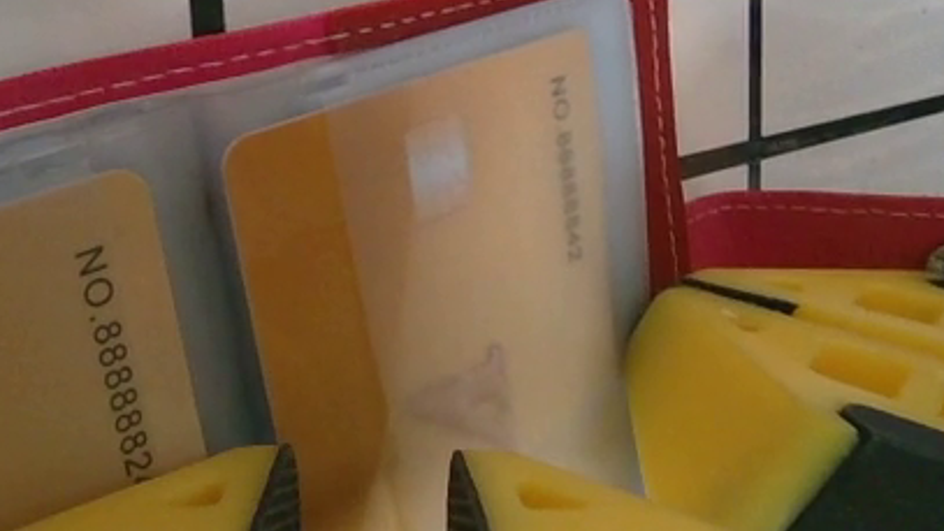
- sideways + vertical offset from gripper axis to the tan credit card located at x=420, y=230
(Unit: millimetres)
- Right: 5 millimetres / up: 20 millimetres
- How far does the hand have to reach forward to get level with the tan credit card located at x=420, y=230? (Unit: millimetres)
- 18 millimetres
